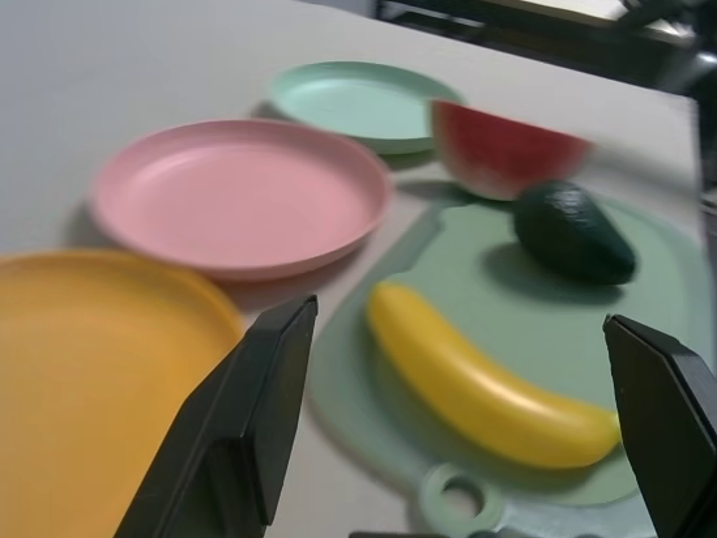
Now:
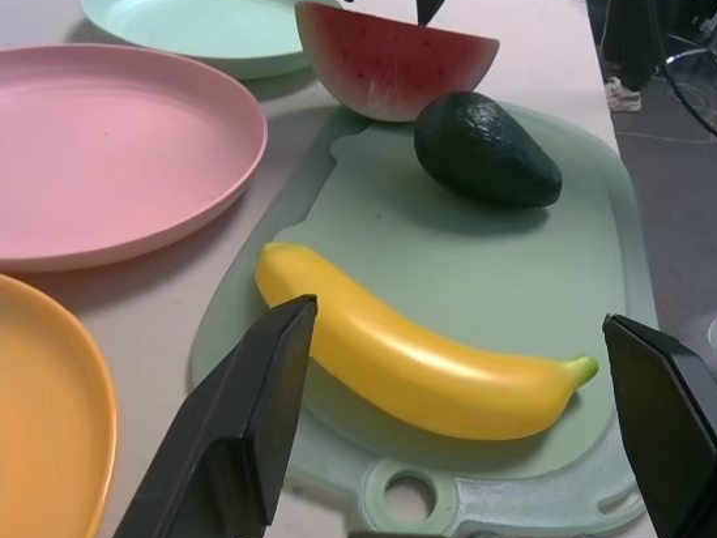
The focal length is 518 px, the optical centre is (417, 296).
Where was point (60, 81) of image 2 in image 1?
[245, 144]
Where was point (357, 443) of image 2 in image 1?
[426, 447]
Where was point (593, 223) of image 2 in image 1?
[667, 307]
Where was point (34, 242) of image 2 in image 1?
[210, 257]
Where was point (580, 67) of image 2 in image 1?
[678, 169]
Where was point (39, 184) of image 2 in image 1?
[219, 217]
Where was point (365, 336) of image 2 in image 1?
[446, 360]
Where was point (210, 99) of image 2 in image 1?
[351, 167]
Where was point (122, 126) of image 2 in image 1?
[282, 180]
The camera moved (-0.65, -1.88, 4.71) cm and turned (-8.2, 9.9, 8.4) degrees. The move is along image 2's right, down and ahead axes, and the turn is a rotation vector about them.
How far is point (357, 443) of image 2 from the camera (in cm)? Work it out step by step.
Match in image 1: (426, 447)
Lens distortion: small
Corrected for the turn = (426, 447) rotated by (8.2, -9.9, -8.4) degrees = (353, 374)
Disparity in y = 374 − 443 = -69 px
Pixels from centre = 374 − 296 = 78 px
Depth = (focal length × move down − pixels from centre × move ahead) ÷ disparity = (518 × (-1.88) − 78 × 4.71) ÷ (-69) = (-973.84 − 367.38) ÷ (-69) = -1341.22 ÷ (-69) = 19.4 cm
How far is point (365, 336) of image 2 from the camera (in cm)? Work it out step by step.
Match in image 1: (446, 360)
Lens distortion: small
Corrected for the turn = (446, 360) rotated by (8.2, -9.9, -8.4) degrees = (360, 287)
Disparity in y = 287 − 336 = -49 px
Pixels from centre = 287 − 296 = -9 px
Depth = (focal length × move down − pixels from centre × move ahead) ÷ disparity = (518 × (-1.88) − (-9) × 4.71) ÷ (-49) = (-973.84 − (-42.39)) ÷ (-49) = -931.45 ÷ (-49) = 19.0 cm
